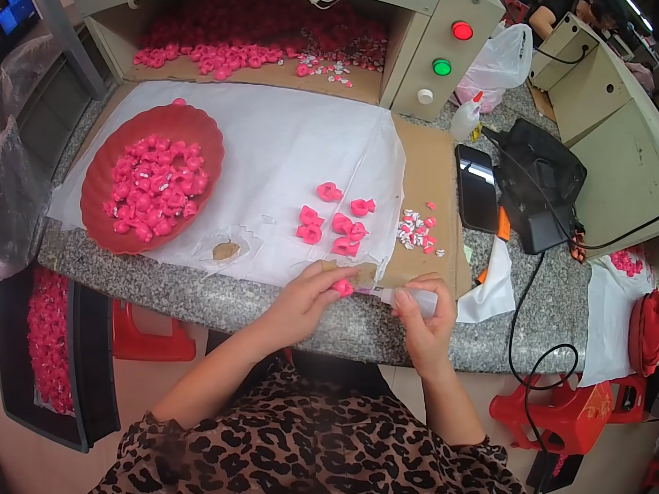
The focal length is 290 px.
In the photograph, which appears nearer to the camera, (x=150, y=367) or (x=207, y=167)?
(x=207, y=167)

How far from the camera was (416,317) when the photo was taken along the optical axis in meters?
0.282

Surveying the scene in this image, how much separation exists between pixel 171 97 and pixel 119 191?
0.747 feet

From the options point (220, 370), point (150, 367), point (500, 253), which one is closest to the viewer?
point (220, 370)

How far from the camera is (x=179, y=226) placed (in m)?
0.367

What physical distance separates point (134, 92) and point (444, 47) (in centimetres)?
56.8

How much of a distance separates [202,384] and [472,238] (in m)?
0.445

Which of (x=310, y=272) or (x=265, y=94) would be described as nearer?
(x=310, y=272)

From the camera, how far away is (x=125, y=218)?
343 millimetres

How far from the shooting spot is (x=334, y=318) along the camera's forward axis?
1.224 feet

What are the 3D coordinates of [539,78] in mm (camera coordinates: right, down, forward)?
(614, -511, 566)

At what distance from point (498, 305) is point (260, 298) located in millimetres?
367

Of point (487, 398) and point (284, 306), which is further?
point (487, 398)

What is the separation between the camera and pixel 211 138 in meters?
0.415

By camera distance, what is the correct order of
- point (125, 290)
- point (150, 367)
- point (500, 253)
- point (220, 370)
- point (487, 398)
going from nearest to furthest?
point (220, 370) < point (125, 290) < point (500, 253) < point (487, 398) < point (150, 367)

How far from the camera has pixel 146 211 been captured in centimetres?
34.7

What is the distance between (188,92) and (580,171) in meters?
0.823

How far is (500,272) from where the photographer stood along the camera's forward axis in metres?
0.401

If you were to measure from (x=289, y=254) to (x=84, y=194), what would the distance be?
366 millimetres

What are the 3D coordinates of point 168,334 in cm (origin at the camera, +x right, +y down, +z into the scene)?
(-56.8, 29.9, 86.2)

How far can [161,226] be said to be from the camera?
350mm

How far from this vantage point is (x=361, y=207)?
38.7 cm

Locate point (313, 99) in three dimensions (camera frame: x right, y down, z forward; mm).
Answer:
(-27, -253, 446)
